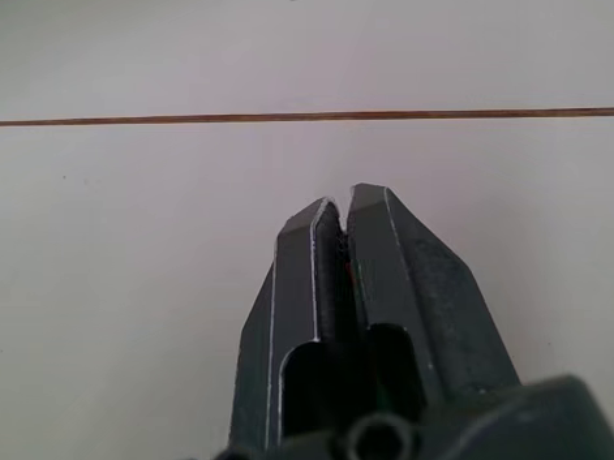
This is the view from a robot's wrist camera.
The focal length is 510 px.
estimated depth of the point at [535, 273] = 4.2 inches
the point at [476, 137] to the point at [535, 273] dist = 1.6 inches
dist the point at [535, 332] to the point at [334, 340] = 2.1 inches
straight-line distance the point at [327, 352] to the point at [531, 147] = 3.4 inches
the point at [535, 332] depth estimate = 3.9 inches
camera range to the point at [531, 147] = 4.9 inches
